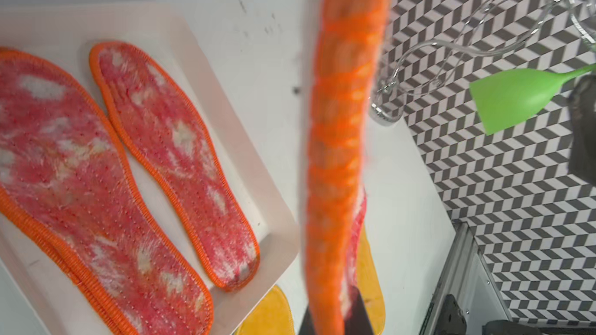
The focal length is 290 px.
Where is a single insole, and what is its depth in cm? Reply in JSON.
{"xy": [175, 160], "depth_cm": 27.8}
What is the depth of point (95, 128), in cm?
24.3
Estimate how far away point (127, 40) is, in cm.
29.5
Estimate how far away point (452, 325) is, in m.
0.52
